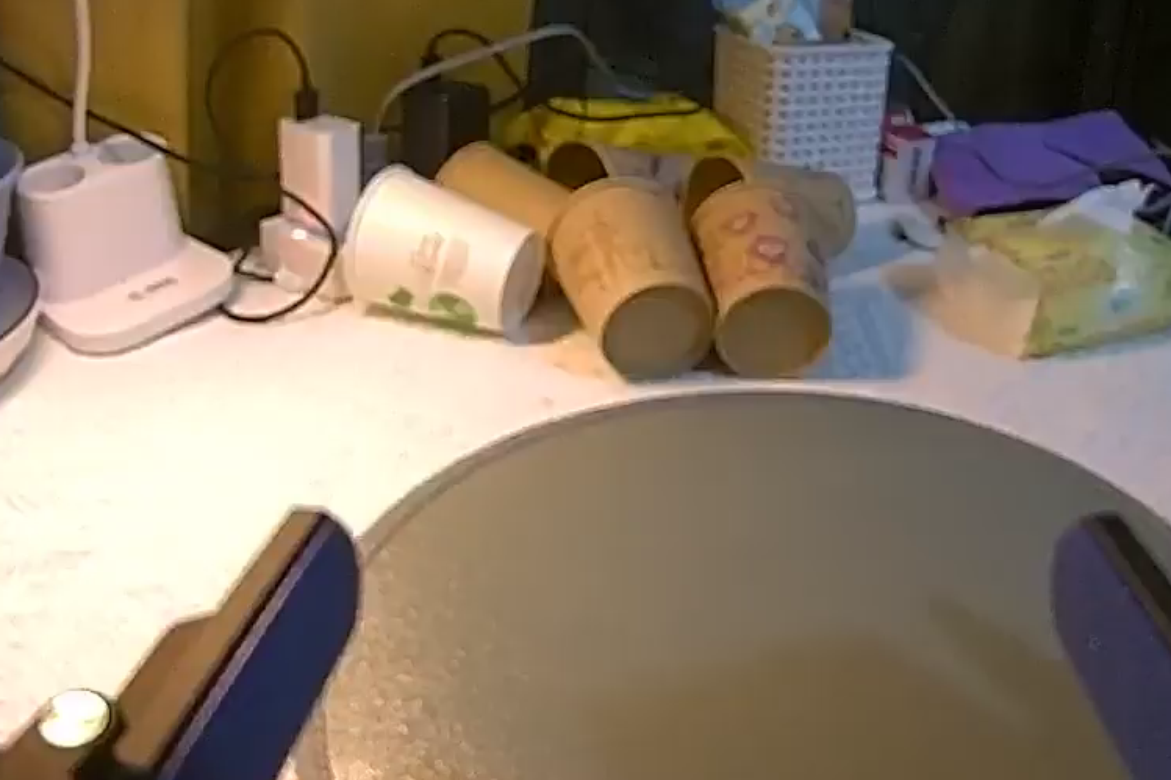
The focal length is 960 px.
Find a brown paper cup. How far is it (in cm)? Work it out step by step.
Position in the image: (751, 228)
Opposite edges: (711, 287), (826, 266)
Size in pixels = √((826 − 711)² + (287 − 266)²) = 117 px
Physical size ≈ 5.4 cm
Distance = focal length × physical size / size in pixels = 960 × 5.4 / 117 = 44.3 cm
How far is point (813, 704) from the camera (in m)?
0.254
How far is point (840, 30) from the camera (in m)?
0.649
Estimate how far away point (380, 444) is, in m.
0.364
